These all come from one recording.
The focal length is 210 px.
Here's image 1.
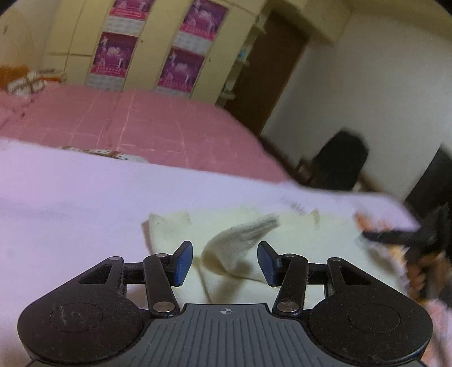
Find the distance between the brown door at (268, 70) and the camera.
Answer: 2682 mm
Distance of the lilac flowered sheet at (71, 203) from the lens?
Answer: 171 mm
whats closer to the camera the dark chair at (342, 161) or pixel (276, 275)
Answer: pixel (276, 275)
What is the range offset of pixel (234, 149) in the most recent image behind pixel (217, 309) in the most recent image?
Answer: 1125 mm
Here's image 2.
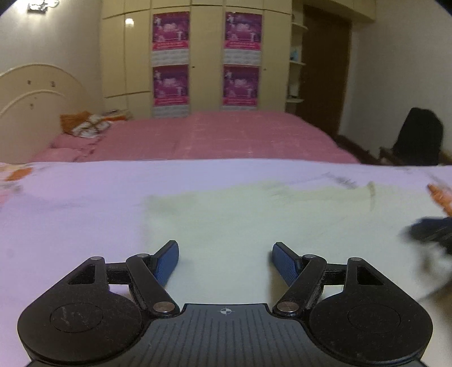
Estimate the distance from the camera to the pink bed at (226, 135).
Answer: 1181 mm
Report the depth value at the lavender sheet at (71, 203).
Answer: 180 mm
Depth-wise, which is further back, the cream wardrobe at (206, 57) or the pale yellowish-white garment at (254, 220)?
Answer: the cream wardrobe
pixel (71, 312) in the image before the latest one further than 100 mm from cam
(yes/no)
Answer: no
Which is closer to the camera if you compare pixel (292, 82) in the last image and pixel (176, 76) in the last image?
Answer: pixel (176, 76) in the last image
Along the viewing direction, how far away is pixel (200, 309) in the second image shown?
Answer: 62 mm
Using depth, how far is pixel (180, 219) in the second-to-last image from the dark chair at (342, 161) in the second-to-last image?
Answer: 2398 mm
